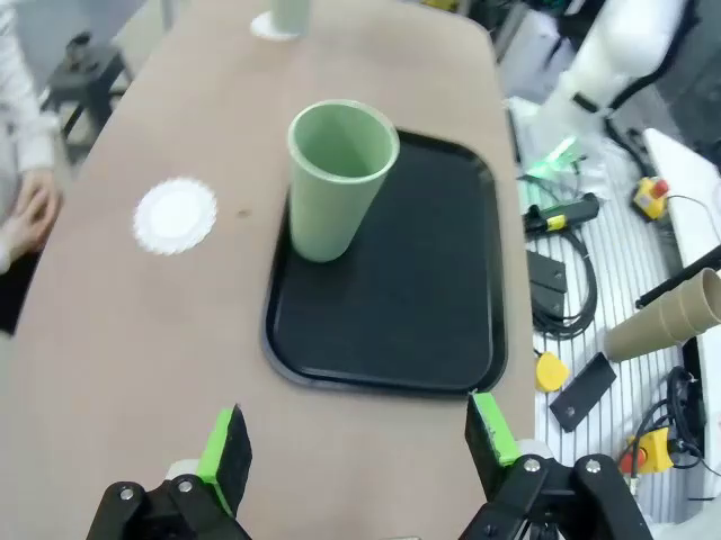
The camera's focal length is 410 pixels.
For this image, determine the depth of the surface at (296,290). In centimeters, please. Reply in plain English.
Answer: The z-distance from the camera to the surface at (296,290) is 41.9 centimeters.
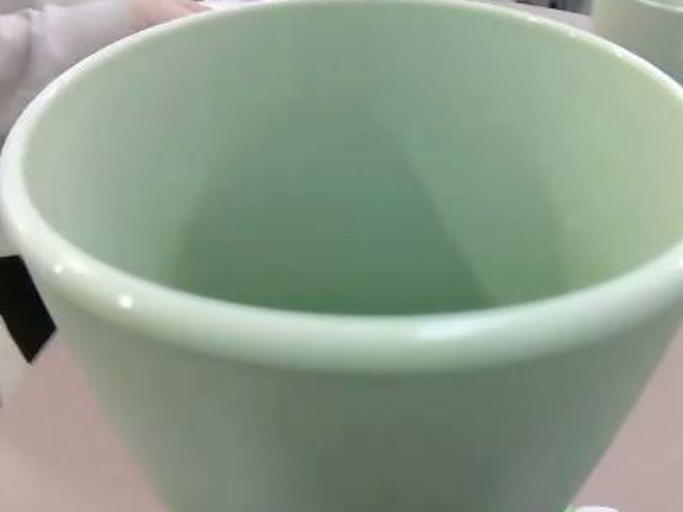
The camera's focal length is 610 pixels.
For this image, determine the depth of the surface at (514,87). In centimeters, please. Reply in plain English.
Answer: The z-distance from the camera to the surface at (514,87) is 9.6 centimeters.
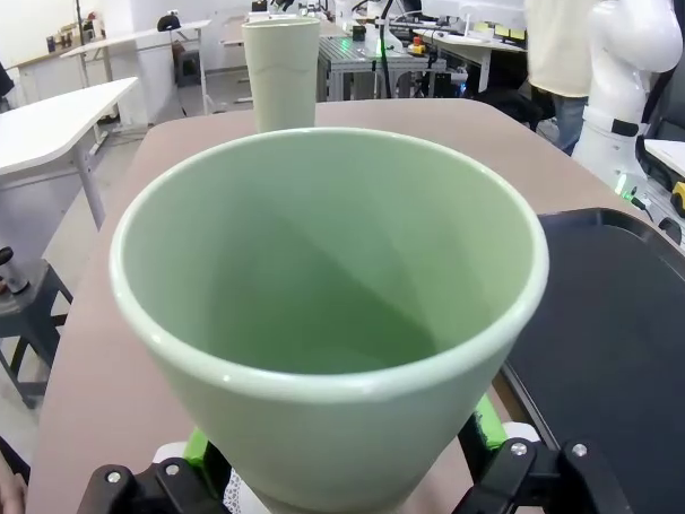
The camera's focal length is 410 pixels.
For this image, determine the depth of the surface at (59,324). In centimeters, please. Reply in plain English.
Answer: The z-distance from the camera to the surface at (59,324) is 128.2 centimeters.
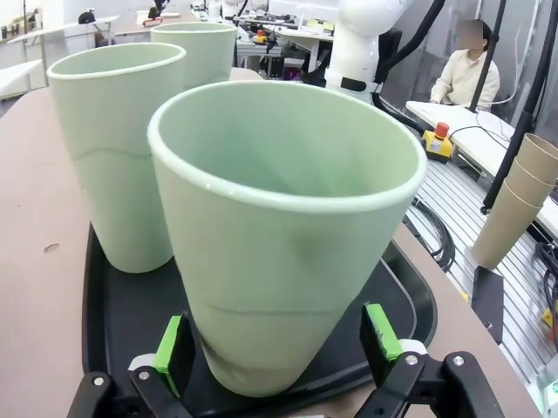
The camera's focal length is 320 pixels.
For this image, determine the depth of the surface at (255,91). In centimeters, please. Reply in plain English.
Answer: The z-distance from the camera to the surface at (255,91) is 12.0 centimeters.
